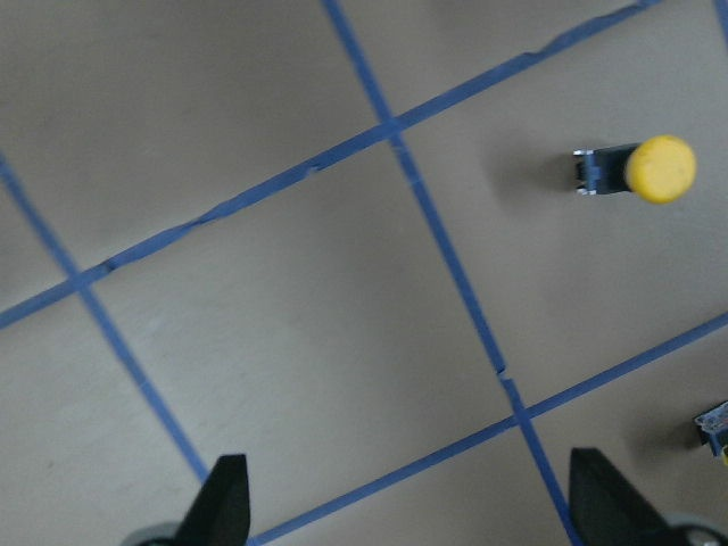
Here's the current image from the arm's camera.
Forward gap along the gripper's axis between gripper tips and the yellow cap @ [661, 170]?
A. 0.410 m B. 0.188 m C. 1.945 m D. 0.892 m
B
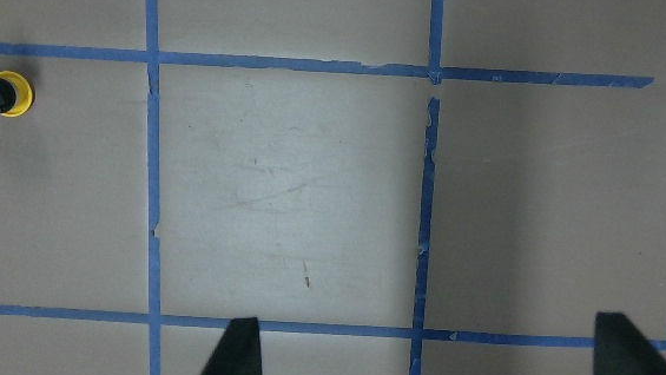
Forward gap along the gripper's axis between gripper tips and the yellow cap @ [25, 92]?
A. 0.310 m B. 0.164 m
A
